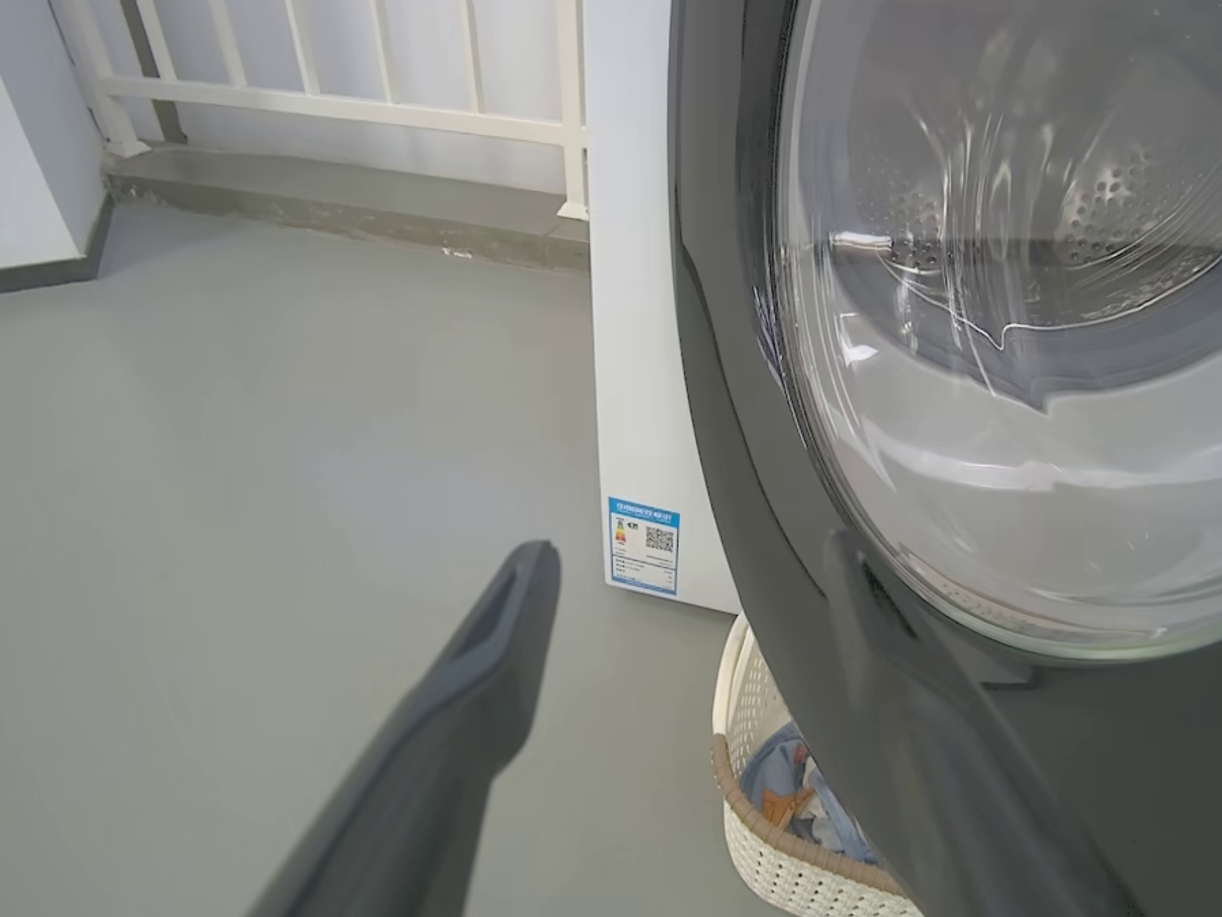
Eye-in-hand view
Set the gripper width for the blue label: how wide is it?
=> Approx. 62 millimetres
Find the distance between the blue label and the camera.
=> Approx. 580 millimetres
